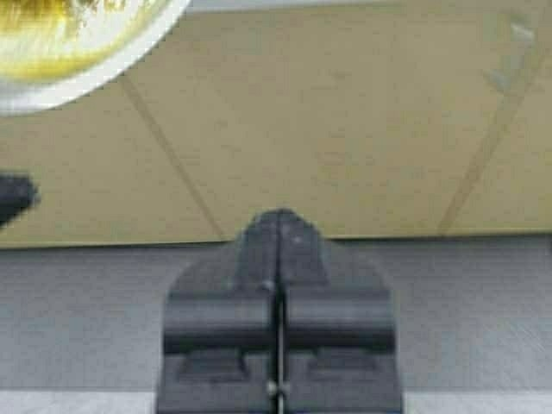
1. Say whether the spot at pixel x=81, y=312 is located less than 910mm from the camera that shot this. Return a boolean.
false
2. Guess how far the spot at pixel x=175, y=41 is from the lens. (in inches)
23.1in from the camera.
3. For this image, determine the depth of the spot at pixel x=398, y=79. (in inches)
It's roughly 25.2in from the lens.
